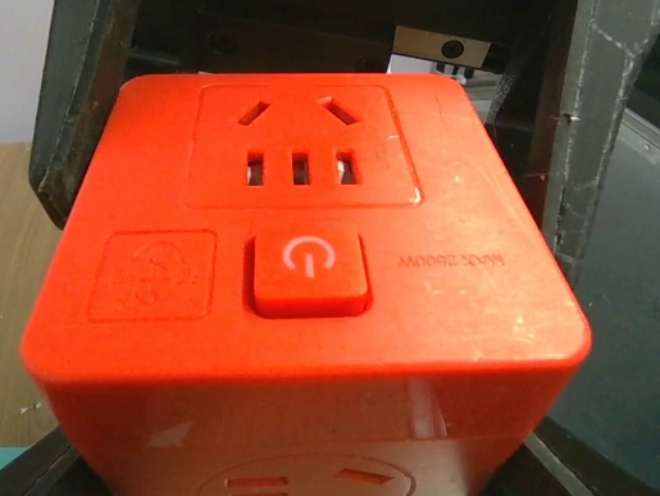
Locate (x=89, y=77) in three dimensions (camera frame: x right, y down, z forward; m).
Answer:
(-0.035, -0.025, 0.070)

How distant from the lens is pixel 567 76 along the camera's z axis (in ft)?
0.246

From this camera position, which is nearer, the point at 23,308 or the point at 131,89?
the point at 131,89

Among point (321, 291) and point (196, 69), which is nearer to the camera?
point (321, 291)

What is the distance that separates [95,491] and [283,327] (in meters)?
0.044

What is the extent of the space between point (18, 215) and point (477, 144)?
534 mm

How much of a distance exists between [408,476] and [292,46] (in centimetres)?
10.5

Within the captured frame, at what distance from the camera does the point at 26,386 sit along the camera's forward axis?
349mm

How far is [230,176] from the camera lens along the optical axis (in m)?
0.065

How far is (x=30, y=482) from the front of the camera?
6.0 centimetres

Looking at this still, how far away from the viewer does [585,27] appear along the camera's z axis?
0.250 ft

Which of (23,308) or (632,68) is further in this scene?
(23,308)

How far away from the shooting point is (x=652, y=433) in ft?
1.239

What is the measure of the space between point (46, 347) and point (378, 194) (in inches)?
1.57

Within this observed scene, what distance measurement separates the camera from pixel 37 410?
33.6cm

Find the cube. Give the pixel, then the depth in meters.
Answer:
(303, 295), 0.050 meters

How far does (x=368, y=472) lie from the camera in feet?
0.217

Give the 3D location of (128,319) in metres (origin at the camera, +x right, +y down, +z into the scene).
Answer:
(-0.020, 0.007, 0.049)
